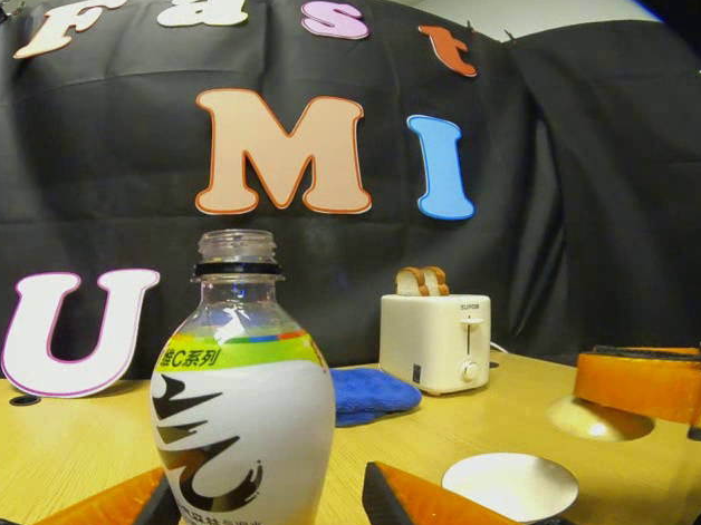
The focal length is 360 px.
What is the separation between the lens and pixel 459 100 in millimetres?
989

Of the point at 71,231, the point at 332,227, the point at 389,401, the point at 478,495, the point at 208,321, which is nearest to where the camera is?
the point at 208,321

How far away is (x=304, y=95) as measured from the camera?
758 mm

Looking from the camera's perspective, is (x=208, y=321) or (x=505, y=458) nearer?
(x=208, y=321)

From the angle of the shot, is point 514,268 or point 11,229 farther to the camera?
point 514,268

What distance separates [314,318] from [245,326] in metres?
0.623

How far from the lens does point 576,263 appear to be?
108.5cm

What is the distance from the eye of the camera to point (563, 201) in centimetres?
114.0

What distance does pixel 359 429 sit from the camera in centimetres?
36.2

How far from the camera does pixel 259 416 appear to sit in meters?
0.085

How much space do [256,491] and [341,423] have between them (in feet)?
1.034

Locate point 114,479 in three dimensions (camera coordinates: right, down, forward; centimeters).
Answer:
(-18.9, 20.3, 19.5)

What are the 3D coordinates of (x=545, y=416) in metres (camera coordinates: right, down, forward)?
(0.268, 0.207, 0.378)

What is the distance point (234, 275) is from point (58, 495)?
0.886ft

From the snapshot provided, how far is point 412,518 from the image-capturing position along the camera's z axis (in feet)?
0.276

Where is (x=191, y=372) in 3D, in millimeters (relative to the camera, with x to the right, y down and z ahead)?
(-43, 34, 86)

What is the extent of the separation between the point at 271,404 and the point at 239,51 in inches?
35.94

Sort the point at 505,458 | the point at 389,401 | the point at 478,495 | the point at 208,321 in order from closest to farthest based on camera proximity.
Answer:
the point at 208,321
the point at 478,495
the point at 505,458
the point at 389,401

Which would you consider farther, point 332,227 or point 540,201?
point 540,201

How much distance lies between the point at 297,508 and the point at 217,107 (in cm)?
78.3

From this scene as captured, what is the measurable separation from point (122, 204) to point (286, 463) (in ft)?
2.146

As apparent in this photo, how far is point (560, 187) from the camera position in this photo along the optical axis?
114.8 cm

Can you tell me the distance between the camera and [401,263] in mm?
813
